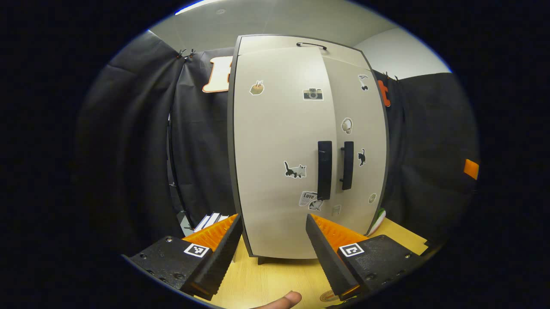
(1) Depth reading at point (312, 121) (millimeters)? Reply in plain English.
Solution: From the viewpoint of this photo, point (312, 121) is 350 mm away.
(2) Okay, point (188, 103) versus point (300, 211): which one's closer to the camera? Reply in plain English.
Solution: Of point (188, 103) and point (300, 211), the lower depth value goes to point (300, 211).
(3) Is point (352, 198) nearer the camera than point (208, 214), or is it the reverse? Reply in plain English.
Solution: Of point (352, 198) and point (208, 214), the one in front from the camera's view is point (352, 198).
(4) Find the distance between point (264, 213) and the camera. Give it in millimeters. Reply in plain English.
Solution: The depth of point (264, 213) is 377 mm.
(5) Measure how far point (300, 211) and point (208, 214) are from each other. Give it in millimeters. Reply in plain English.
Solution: Taking depth into account, point (300, 211) and point (208, 214) are 650 mm apart.
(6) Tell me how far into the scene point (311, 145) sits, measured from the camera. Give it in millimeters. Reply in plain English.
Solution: From where the picture was taken, point (311, 145) is about 358 mm away.
